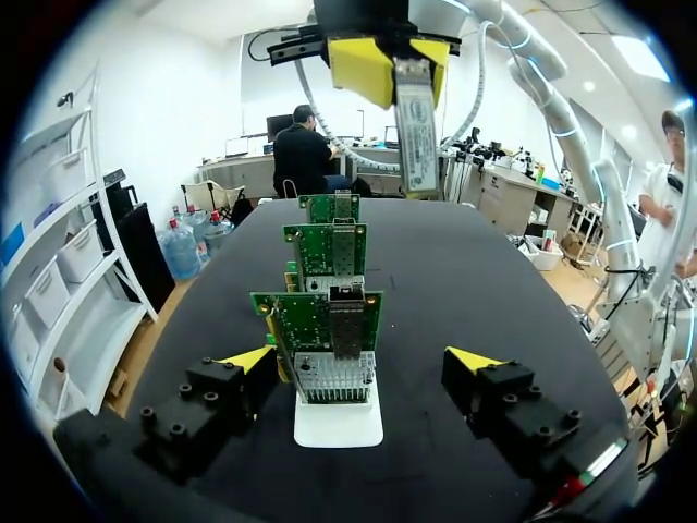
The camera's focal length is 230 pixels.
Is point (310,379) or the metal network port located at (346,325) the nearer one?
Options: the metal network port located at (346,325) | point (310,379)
the metal network port located at (346,325)
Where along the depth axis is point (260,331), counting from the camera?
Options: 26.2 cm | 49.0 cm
26.2 cm
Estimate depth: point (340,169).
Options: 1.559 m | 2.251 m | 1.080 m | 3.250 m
2.251 m
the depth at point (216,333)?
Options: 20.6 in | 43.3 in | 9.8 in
9.8 in
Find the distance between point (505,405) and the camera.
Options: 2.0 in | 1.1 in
2.0 in
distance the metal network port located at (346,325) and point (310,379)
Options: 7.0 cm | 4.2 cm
7.0 cm
